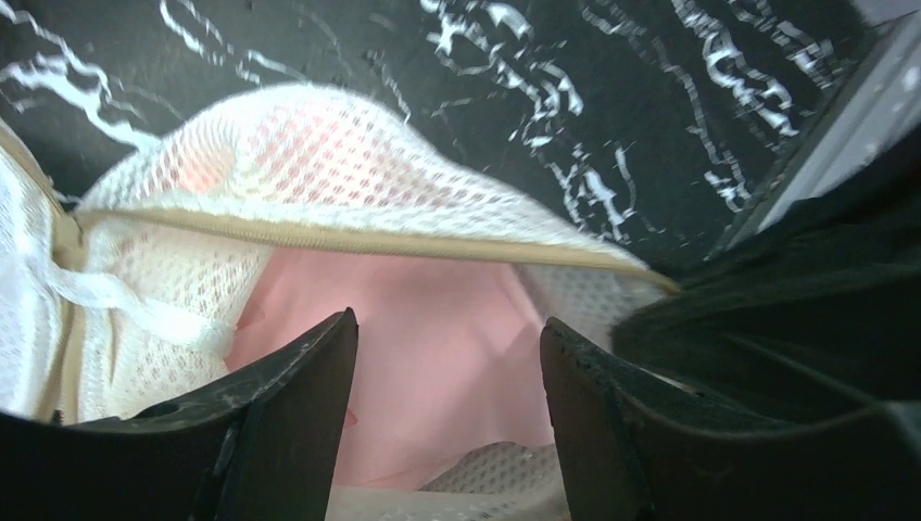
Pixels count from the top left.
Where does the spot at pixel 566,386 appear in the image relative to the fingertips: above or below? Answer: below
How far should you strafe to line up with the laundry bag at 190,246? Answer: 3.1 inches to the left
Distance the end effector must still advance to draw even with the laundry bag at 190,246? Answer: 0.5 inches
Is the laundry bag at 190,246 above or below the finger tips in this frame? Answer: above
